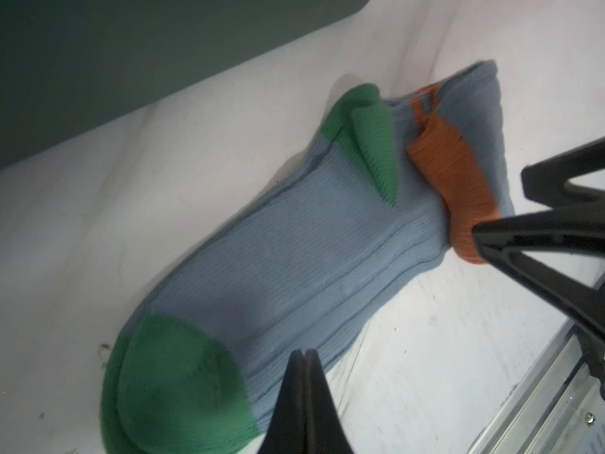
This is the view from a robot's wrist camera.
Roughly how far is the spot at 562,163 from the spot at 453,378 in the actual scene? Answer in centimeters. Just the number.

14.2

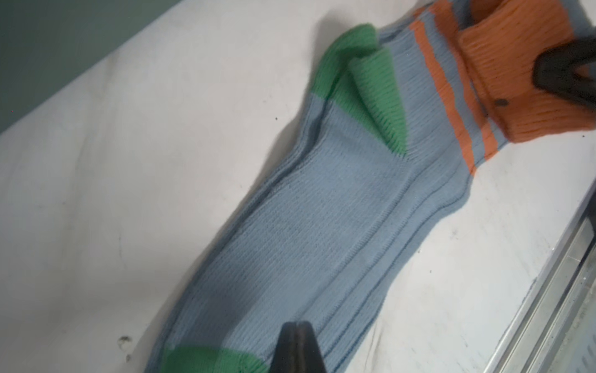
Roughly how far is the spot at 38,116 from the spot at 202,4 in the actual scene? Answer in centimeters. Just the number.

6.7

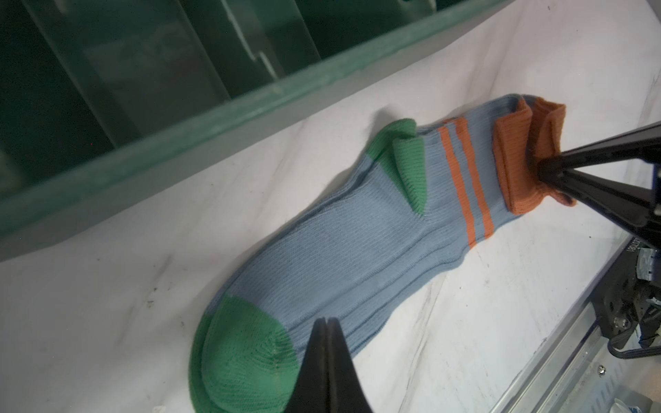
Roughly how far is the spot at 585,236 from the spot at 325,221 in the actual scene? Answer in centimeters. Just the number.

29.7

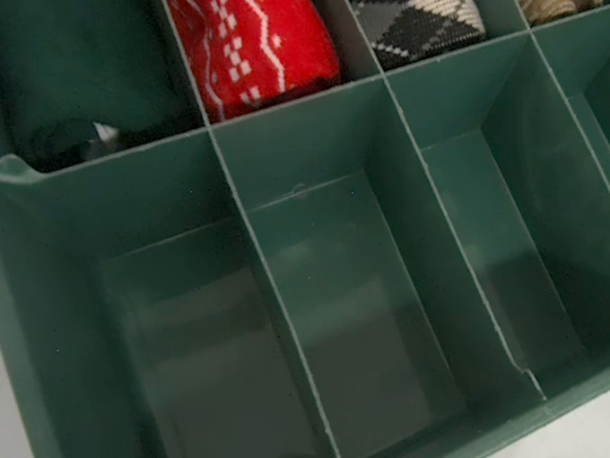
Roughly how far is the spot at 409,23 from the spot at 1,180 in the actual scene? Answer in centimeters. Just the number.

14.3

